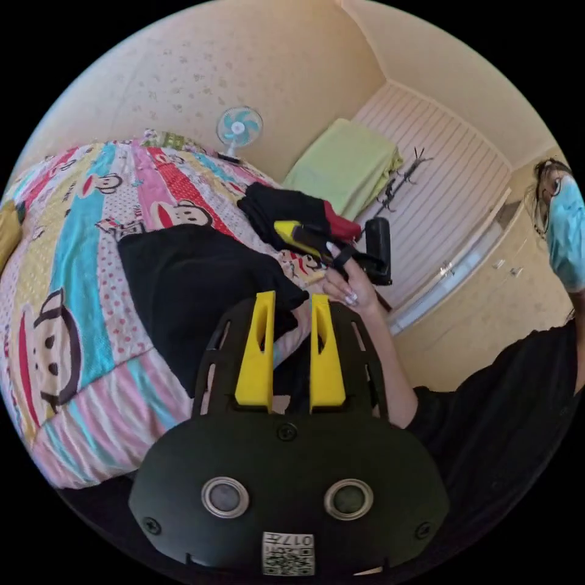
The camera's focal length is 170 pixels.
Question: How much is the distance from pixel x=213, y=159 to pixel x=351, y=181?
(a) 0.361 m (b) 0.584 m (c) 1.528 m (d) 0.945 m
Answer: c

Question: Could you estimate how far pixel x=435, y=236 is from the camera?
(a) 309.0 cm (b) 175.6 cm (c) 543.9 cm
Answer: b

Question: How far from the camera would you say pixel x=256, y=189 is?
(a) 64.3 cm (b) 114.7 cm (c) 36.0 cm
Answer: a

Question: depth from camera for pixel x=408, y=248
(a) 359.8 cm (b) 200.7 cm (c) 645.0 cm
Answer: b

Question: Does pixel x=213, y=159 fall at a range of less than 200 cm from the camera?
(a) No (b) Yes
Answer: b

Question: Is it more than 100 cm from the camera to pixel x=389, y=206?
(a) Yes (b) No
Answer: a

